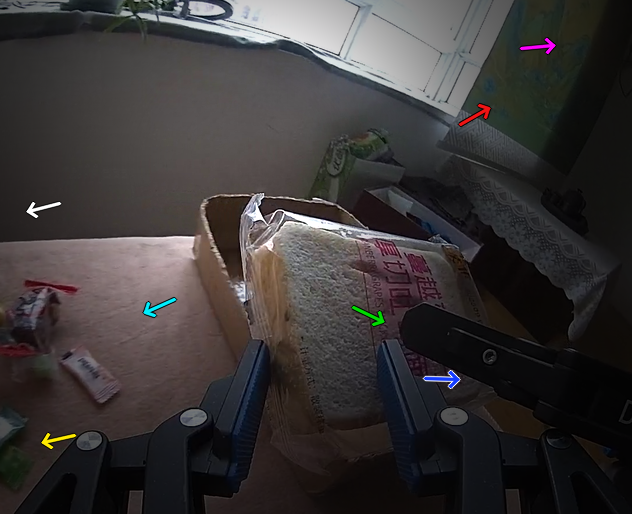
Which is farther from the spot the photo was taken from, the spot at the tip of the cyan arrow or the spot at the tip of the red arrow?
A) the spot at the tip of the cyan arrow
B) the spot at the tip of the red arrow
B) the spot at the tip of the red arrow
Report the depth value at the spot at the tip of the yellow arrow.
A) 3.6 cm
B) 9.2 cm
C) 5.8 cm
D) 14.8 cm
D) 14.8 cm
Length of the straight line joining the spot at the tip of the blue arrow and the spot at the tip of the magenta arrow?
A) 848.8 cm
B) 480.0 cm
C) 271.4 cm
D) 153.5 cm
D) 153.5 cm
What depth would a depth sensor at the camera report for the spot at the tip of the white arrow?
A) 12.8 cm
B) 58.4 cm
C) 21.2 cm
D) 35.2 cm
B) 58.4 cm
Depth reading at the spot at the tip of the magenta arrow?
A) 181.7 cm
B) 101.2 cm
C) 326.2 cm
B) 101.2 cm
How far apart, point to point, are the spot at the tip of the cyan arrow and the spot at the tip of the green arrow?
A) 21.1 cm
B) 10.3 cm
A) 21.1 cm
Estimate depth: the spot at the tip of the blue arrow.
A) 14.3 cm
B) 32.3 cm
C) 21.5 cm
A) 14.3 cm
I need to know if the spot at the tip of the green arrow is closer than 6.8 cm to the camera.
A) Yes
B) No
B) No
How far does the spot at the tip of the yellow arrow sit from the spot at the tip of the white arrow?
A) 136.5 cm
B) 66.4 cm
B) 66.4 cm
